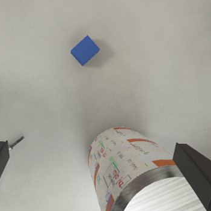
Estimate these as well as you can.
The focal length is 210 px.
**Question:** The bolt @ (15, 143) — depth (cm)?
**Answer:** about 20.9 cm

**Question:** The point at (129, 138) — depth (cm)?
**Answer:** about 17.7 cm

**Question:** The block @ (84, 50) — depth (cm)?
**Answer:** about 20.3 cm

**Question:** The can @ (138, 176) — depth (cm)?
**Answer:** about 11.2 cm

**Question:** The point at (62, 174) — depth (cm)?
**Answer:** about 22.4 cm

**Question:** The point at (64, 84) — depth (cm)?
**Answer:** about 21.7 cm

